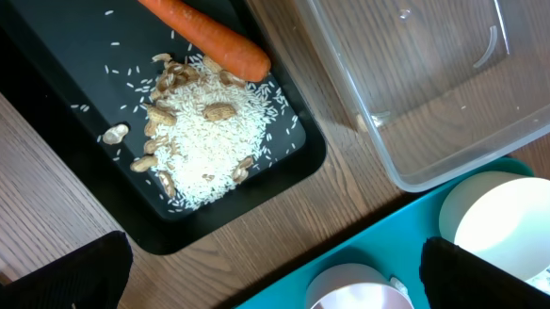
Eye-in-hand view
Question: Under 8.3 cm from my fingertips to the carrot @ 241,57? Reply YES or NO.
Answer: NO.

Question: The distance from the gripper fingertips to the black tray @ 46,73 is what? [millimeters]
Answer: 266 mm in a straight line.

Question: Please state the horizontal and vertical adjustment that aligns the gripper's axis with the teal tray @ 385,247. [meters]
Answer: To center the teal tray @ 385,247 on the tool axis, the gripper moves 0.121 m to the right and 0.182 m down.

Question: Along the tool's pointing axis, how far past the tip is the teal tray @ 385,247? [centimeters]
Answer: Around 18.0 cm forward.

